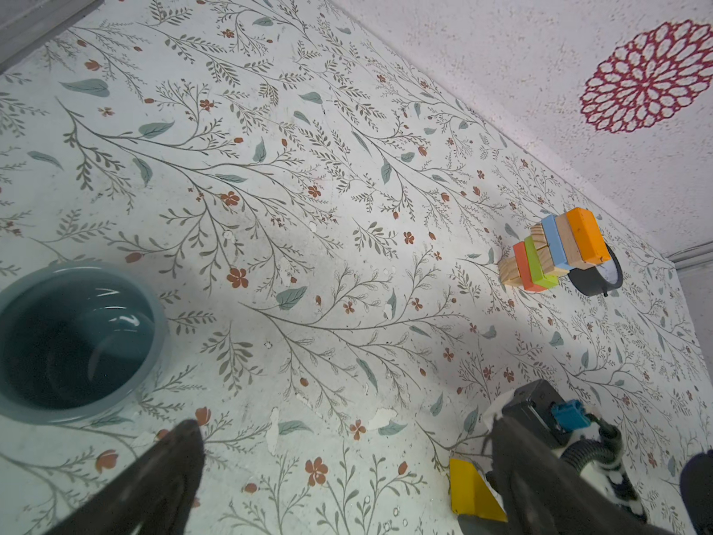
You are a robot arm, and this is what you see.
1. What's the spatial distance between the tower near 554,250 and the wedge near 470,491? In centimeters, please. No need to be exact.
26 cm
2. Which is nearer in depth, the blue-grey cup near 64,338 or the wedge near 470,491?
The blue-grey cup
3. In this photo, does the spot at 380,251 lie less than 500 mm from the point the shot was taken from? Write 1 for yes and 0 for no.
1
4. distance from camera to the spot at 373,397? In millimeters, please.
287 mm
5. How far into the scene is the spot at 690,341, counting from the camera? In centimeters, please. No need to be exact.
63 cm
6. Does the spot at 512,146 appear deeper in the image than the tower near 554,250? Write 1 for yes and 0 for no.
1
